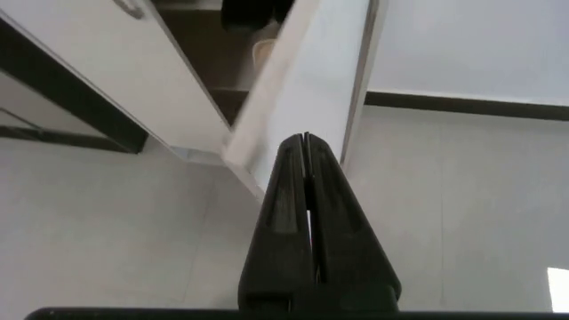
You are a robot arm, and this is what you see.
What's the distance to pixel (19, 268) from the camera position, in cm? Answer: 105.4 cm
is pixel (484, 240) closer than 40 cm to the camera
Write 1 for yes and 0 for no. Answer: 0
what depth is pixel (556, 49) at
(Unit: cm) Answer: 70.3 cm
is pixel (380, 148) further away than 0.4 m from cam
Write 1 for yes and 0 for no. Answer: 1
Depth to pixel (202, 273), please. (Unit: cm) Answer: 95.4 cm
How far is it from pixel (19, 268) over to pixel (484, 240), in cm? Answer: 156.9 cm
